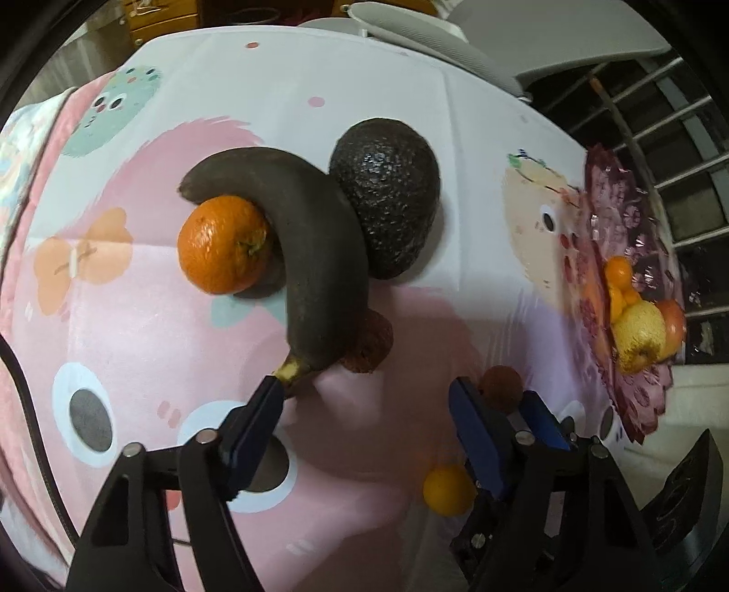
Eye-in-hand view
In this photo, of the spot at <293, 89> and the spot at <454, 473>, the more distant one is the spot at <293, 89>.
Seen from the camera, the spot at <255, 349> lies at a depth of 134 mm.
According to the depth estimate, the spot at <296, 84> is 158 mm from the camera.
